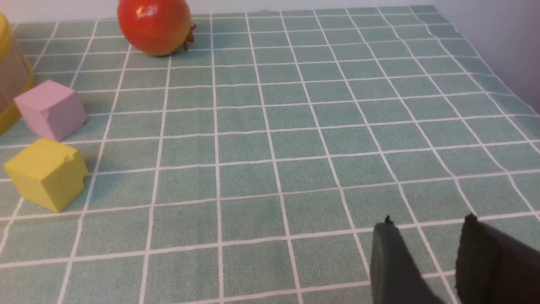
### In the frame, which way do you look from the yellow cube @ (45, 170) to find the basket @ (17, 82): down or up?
up

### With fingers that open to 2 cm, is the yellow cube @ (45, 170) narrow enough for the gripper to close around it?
no

